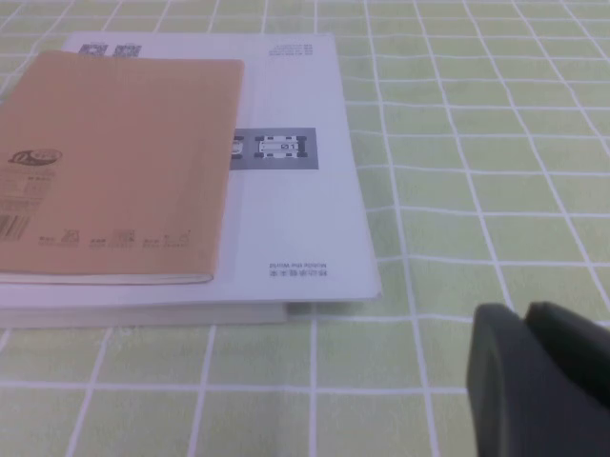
Query: Taking 40 in as the threshold, is the spot at (488, 124) beyond it from the camera?
Result: No.
Query: Taking 30 in as the threshold, is the white book at (296, 208) beyond it from the camera?
Result: No.
Query: Taking 16 in as the threshold, is the spot at (323, 282) beyond it from the camera?
Result: No.
Query: Taking 8 in as the threshold, is the spot at (194, 337) beyond it from the camera?
Result: Yes.
Query: Taking 7 in as the threshold, is the spot at (202, 132) beyond it from the camera?
Result: Yes.
